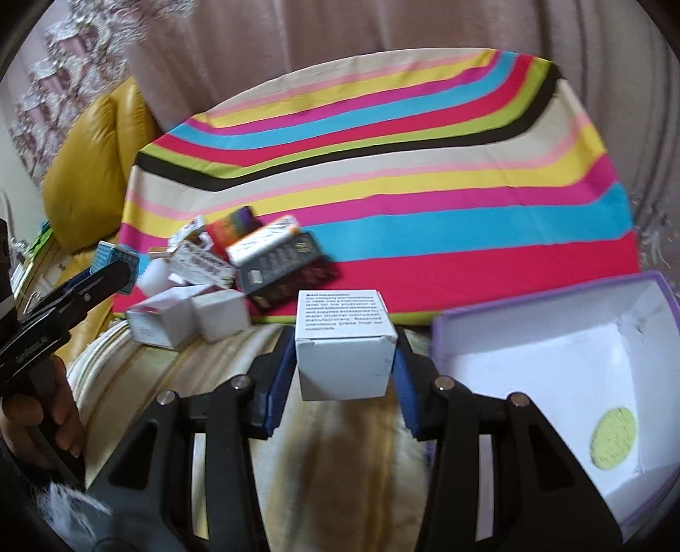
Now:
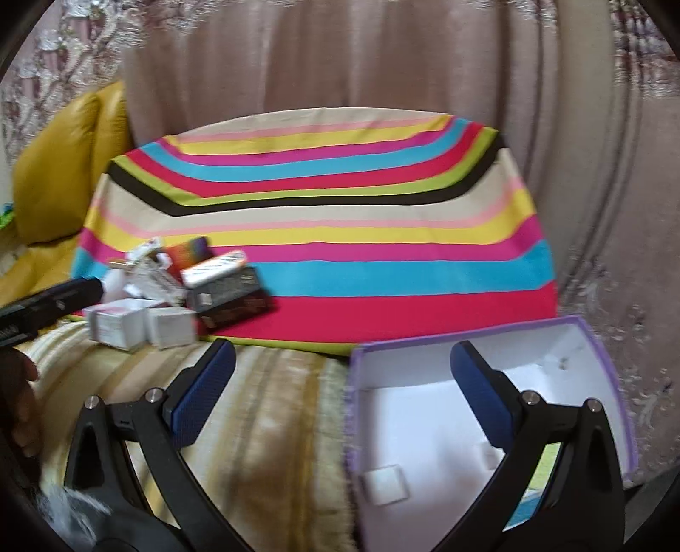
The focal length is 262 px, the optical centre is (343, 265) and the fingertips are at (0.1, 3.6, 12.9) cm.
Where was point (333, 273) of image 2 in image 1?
[400, 228]
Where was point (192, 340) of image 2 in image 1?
[246, 326]
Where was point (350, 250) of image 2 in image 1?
[416, 200]
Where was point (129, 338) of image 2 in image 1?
[175, 334]
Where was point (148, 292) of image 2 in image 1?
[193, 278]
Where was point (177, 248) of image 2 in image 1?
[217, 224]
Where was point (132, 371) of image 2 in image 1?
[182, 370]
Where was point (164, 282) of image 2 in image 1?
[208, 264]
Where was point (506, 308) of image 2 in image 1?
[591, 260]
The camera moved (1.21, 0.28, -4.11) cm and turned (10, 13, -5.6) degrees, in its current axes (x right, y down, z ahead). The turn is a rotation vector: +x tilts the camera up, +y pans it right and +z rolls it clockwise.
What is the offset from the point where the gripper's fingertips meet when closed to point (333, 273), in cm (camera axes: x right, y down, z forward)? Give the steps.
In image 1: (400, 228)
Lens distortion: small
With the camera's turn undone = (400, 228) rotated by (-10, -13, 5.6) degrees = (340, 277)
Parallax in x = 340 - 333 = 7 px, too small to triangulate
Depth by eye ~ 32.7 cm
Right of the camera = (x - centre x) * depth / focal length = (333 - 343) * 32.7 / 262 = -1.2 cm
Down from the camera = (y - centre y) * depth / focal length = (273 - 265) * 32.7 / 262 = 1.0 cm
Offset = (right, down, depth) - fingertips = (-1.2, 1.0, 32.7) - (0.1, 3.6, 12.9) = (-1.3, -2.6, 19.8) cm
Is that point where the fingertips would close? no
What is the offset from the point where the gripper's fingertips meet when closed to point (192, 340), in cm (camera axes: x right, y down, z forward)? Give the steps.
In image 1: (246, 326)
Lens distortion: too large to triangulate
Depth by eye ~ 22.2 cm
Right of the camera ~ -15.1 cm
Down from the camera ~ 7.6 cm
Offset = (right, down, depth) - fingertips = (-15.1, 7.6, 22.2) - (0.1, 3.6, 12.9) = (-15.2, 4.0, 9.3) cm
Is that point where the fingertips would close? no
